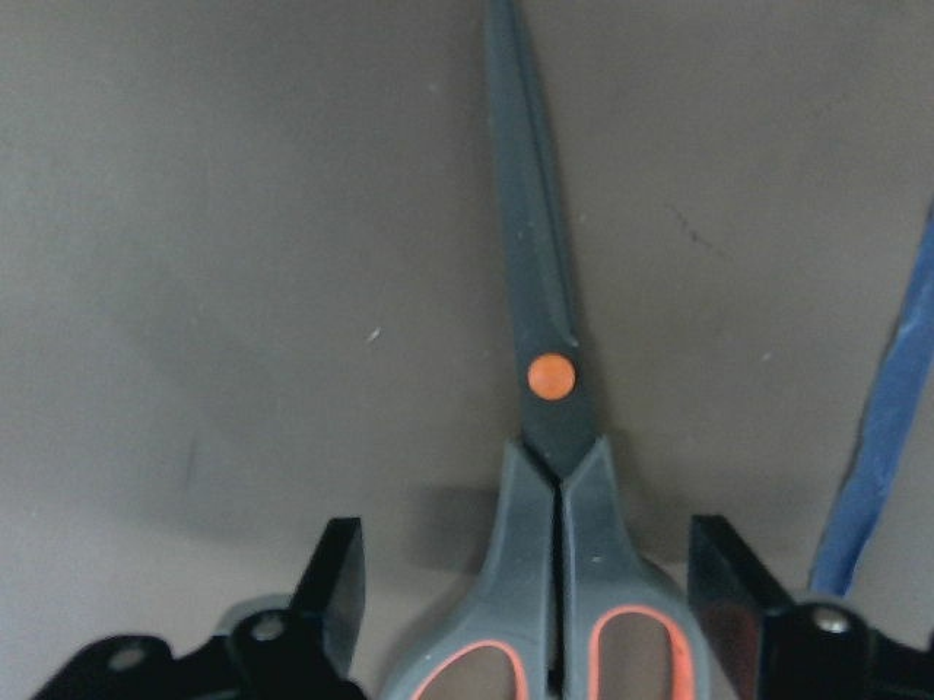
Prompt: The scissors stays where it is. Does the blade need to move up or down in the image to get there?
Response: down

Prompt: Is the handle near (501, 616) located at a straight-line distance of at most 1.8 centimeters from the gripper's fingertips?
Response: yes

